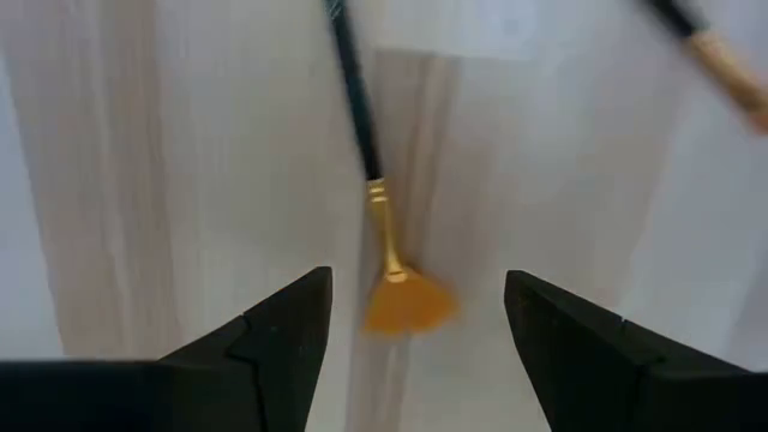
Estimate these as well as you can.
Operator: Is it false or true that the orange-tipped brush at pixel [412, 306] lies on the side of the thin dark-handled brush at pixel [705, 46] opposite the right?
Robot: True.
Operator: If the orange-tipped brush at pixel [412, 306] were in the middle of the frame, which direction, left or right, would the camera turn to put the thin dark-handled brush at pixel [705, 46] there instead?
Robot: Right.
